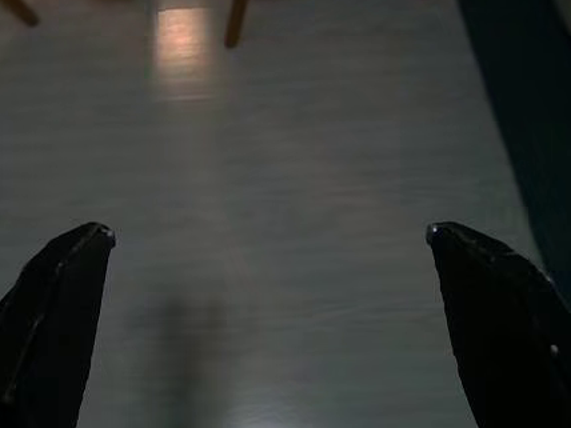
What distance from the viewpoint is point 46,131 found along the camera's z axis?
853mm

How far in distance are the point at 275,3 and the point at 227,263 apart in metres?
0.480

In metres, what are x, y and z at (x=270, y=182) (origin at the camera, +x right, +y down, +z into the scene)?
(-0.025, -0.051, 0.860)

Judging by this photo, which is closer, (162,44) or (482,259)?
(482,259)

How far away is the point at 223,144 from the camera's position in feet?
2.859

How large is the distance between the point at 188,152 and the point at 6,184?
293 mm

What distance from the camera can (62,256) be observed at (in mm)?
86

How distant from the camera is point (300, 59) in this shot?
3.038 ft

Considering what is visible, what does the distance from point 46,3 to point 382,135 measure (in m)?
0.647

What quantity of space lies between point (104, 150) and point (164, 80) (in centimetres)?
15.7

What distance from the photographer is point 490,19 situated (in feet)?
2.912

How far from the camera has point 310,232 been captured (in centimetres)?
84.5

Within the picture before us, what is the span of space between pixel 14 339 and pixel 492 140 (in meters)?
0.911

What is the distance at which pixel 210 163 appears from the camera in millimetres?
862

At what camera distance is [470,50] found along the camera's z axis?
37.56 inches

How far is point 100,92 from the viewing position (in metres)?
0.884

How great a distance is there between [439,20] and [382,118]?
228mm

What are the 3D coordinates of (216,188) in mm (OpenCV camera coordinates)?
(-109, -40, 853)

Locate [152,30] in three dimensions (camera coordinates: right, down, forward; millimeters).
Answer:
(-235, -326, 932)
